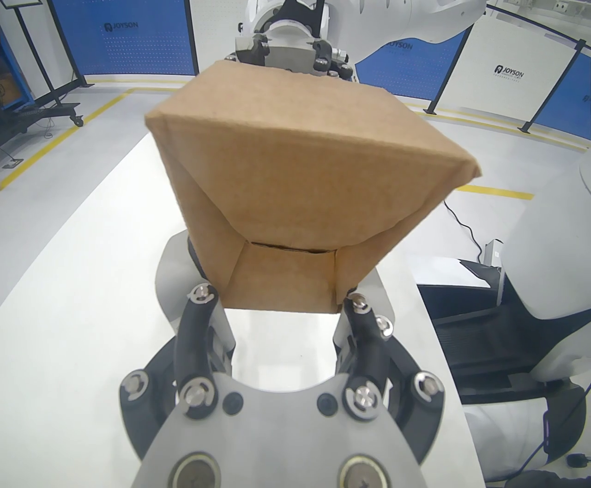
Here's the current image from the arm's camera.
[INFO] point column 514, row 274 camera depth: 351 mm
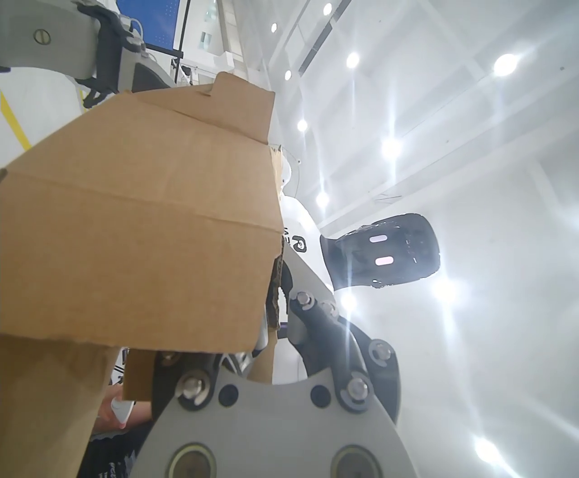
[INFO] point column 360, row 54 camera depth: 4072 mm
